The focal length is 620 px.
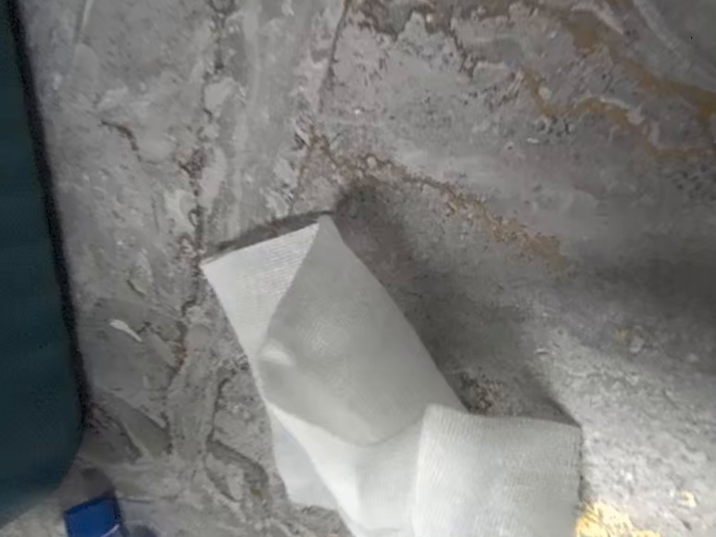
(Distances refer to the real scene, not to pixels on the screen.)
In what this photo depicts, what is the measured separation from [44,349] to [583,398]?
175 millimetres

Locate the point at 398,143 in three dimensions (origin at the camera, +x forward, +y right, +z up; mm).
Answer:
(155, 11, 29)

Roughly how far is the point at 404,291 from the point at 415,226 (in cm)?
1.6

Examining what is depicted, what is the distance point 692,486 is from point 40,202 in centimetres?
21.2

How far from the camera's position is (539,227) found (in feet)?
0.455

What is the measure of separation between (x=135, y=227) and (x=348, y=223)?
81mm

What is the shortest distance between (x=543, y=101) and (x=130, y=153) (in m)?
0.133

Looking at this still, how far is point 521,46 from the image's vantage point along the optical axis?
135 mm

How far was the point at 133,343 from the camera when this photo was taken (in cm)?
22.1

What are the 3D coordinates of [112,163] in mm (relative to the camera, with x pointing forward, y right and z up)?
(213, -76, 31)

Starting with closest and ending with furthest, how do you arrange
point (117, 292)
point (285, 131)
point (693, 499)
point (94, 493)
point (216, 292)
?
1. point (693, 499)
2. point (285, 131)
3. point (216, 292)
4. point (117, 292)
5. point (94, 493)

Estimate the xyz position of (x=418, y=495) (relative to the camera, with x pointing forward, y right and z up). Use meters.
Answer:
(0.142, 0.014, -0.049)

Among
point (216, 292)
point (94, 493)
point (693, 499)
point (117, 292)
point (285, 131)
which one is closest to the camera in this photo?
point (693, 499)

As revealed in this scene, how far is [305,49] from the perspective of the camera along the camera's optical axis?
0.166m

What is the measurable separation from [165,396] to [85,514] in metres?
0.052

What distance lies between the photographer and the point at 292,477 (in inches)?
7.41

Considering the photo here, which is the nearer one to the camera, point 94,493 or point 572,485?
point 572,485

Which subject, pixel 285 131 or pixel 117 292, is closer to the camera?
pixel 285 131

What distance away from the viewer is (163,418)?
218 mm

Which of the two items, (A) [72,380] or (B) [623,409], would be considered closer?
(B) [623,409]

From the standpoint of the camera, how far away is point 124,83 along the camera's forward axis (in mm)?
204

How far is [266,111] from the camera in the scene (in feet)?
0.579

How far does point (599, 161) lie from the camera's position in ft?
0.424
